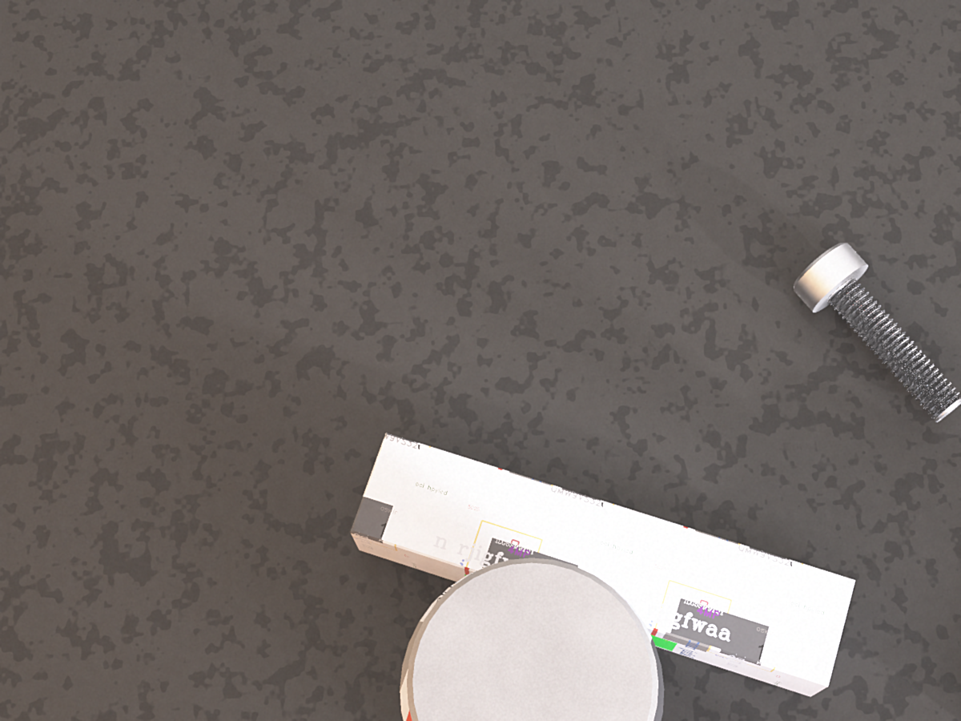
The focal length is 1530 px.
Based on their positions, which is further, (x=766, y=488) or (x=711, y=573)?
(x=766, y=488)

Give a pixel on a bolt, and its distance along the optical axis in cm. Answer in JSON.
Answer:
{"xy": [873, 324], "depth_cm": 64.8}

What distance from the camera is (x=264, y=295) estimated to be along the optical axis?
26.74 inches

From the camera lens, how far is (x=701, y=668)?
2.045ft

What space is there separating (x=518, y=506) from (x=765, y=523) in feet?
0.362

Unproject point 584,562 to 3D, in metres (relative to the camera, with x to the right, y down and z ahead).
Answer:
(0.041, 0.079, 0.600)

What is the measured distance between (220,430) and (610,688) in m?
0.249

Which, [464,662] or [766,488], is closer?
[464,662]

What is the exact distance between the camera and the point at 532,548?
60.2cm

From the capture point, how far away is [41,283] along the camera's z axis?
2.242ft

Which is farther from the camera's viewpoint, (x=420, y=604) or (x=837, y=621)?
(x=420, y=604)

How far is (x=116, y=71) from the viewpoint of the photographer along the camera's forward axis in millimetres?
716

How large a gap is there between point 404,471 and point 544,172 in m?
0.164

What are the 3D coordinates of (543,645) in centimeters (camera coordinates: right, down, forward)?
(2.0, 8.9, 48.1)

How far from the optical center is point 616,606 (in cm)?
48.4

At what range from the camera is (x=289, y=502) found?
2.130ft

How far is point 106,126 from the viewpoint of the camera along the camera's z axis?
707 mm
